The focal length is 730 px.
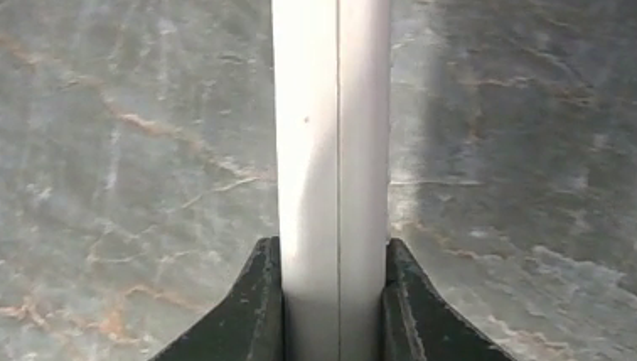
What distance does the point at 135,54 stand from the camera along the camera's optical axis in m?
0.233

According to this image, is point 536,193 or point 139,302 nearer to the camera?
point 536,193

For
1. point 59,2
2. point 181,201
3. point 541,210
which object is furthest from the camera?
point 59,2

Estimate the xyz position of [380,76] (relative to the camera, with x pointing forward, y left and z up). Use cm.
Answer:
(10.2, -0.9, 1.5)

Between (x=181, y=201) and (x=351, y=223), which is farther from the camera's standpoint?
(x=181, y=201)

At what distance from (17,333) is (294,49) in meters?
0.227

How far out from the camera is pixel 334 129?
0.338ft

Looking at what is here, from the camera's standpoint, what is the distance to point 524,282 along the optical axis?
6.75 inches

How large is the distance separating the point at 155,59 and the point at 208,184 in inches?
1.70

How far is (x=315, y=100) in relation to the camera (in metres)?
0.102

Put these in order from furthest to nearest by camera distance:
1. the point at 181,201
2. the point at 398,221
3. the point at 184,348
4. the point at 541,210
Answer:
the point at 181,201
the point at 398,221
the point at 541,210
the point at 184,348

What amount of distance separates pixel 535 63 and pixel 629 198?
0.037m

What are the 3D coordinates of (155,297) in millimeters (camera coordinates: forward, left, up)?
(240, 53, -38)

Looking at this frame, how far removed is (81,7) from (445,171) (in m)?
0.140

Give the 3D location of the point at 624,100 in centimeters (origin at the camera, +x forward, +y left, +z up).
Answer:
(15.5, -6.7, 1.7)

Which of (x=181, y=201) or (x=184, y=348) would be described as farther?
(x=181, y=201)

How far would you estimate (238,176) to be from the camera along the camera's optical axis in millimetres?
215

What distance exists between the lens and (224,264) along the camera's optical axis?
222 millimetres

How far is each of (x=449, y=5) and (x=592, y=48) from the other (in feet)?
0.118

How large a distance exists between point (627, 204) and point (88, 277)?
18.0cm

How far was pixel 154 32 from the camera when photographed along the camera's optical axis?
22.8 centimetres

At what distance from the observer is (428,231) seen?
184mm

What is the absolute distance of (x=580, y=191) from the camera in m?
0.162
